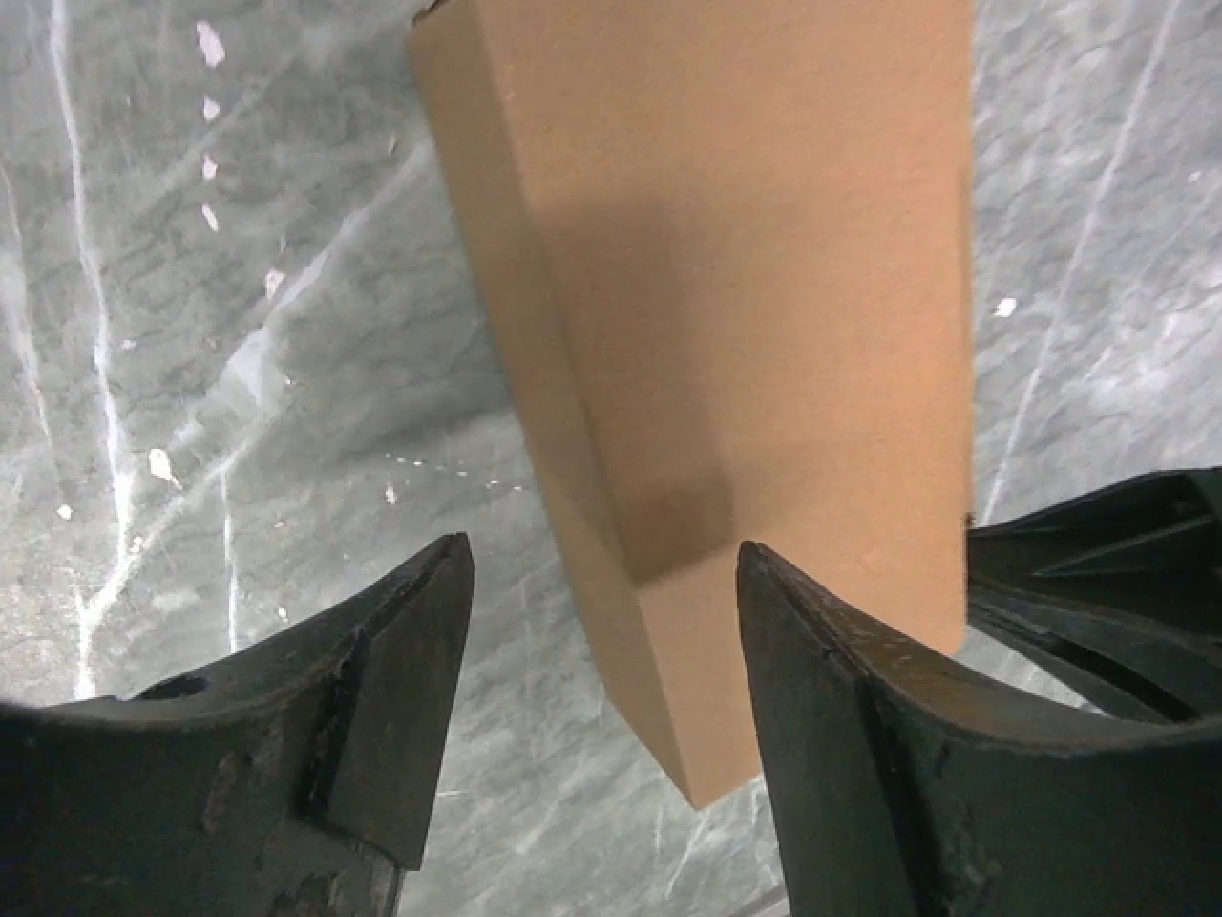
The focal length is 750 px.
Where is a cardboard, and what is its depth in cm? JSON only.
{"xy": [707, 191], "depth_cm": 13.3}
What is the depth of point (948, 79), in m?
0.146
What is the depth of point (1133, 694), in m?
0.187
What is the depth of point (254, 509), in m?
0.168
